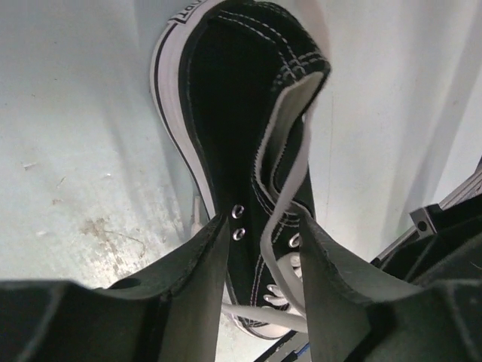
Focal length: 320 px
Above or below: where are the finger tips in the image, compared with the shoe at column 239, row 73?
Below

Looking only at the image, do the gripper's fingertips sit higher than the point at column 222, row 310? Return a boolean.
True

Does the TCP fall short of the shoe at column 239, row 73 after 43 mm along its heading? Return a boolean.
False

